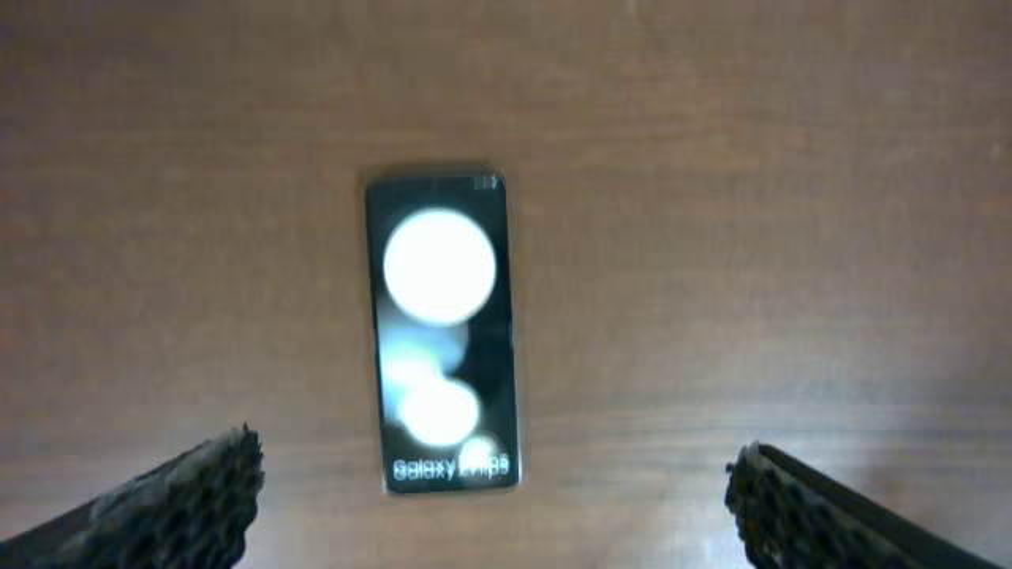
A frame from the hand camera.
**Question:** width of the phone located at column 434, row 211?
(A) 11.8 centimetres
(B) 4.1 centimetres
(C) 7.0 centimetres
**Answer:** (C) 7.0 centimetres

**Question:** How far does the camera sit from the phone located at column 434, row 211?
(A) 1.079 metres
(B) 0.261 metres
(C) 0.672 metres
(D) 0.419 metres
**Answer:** (B) 0.261 metres

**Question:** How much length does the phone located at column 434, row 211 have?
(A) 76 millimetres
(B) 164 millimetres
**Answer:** (B) 164 millimetres

